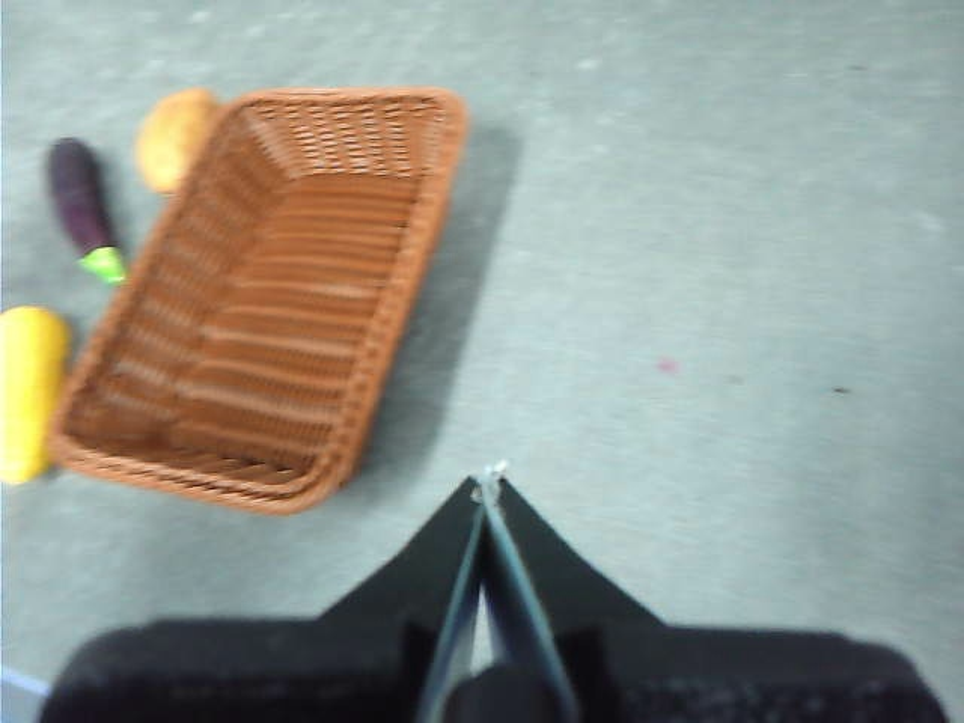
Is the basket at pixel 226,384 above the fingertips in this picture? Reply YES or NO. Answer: YES
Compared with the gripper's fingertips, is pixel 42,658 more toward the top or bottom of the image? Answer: bottom
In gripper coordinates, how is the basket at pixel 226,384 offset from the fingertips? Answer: 17.7 centimeters left; 10.7 centimeters down; 30.1 centimeters forward
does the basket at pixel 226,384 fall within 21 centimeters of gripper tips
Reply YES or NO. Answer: NO
